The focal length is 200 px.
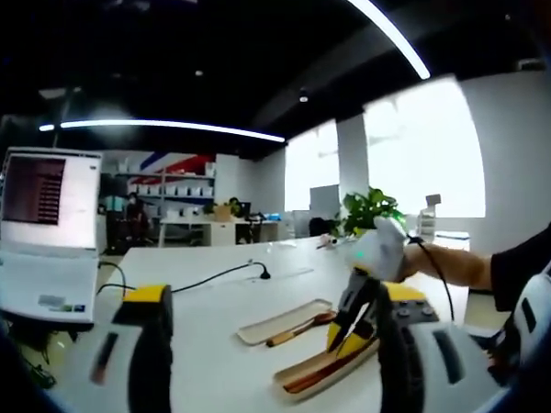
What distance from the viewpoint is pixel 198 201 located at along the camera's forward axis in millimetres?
4763

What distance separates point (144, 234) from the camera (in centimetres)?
356.9

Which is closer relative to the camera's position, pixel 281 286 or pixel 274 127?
pixel 281 286

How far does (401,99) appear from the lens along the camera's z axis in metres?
2.022

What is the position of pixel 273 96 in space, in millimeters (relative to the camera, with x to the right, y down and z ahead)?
(-38, -1755, 2723)

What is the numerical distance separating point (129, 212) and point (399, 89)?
5.616m

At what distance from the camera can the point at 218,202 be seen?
5006 mm

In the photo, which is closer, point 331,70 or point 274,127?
point 331,70

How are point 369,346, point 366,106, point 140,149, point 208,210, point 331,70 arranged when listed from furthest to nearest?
point 140,149 > point 208,210 > point 366,106 > point 331,70 > point 369,346

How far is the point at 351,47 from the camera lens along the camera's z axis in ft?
4.905

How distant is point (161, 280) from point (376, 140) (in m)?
3.030

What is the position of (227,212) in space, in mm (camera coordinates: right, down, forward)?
(-772, 97, 3014)

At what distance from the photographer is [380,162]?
247.9cm

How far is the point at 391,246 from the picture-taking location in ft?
0.630

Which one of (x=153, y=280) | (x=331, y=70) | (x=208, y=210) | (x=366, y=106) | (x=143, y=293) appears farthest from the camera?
(x=208, y=210)

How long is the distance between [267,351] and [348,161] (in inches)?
122.31

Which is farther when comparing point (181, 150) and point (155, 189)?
point (181, 150)

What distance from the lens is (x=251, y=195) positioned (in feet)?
18.187

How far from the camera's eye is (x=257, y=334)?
0.303 metres

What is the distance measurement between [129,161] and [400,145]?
5926mm

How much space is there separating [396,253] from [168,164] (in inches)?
211.42

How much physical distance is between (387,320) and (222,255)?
914 mm

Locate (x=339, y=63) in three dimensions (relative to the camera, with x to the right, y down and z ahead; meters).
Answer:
(0.813, -1.810, 1.845)
